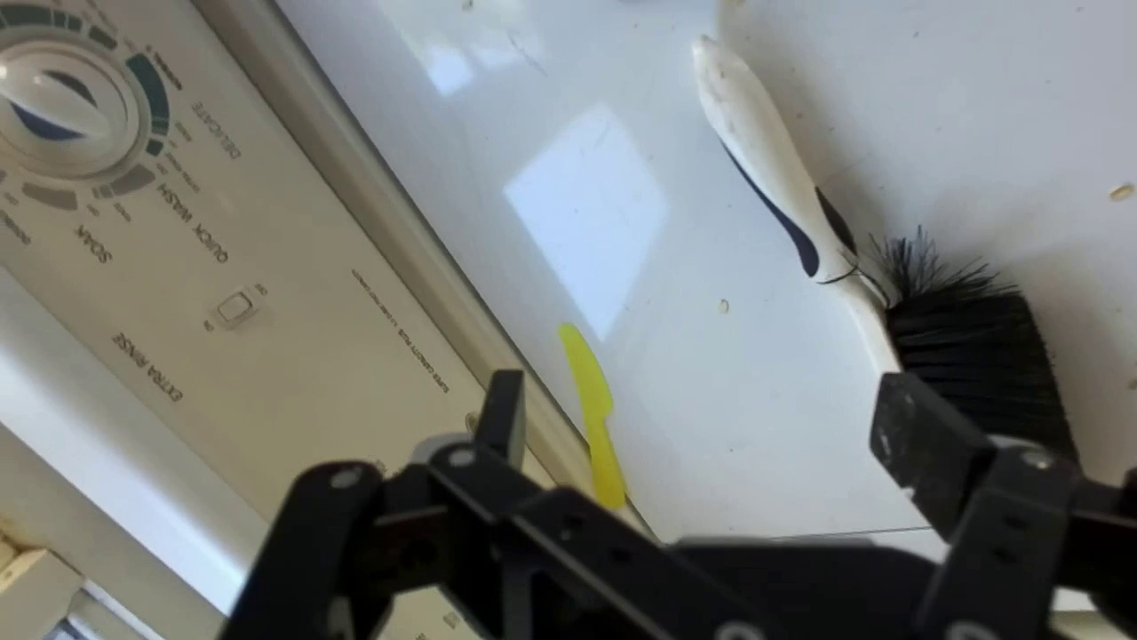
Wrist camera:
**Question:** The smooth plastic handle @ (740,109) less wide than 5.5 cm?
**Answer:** yes

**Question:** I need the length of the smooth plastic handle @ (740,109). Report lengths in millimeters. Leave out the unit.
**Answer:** 123

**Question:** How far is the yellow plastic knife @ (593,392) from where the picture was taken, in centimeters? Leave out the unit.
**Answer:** 43.7

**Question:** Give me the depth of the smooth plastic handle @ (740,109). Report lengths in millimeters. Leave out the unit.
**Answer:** 271

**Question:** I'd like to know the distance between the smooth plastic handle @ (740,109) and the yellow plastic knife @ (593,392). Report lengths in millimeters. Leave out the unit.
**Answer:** 222

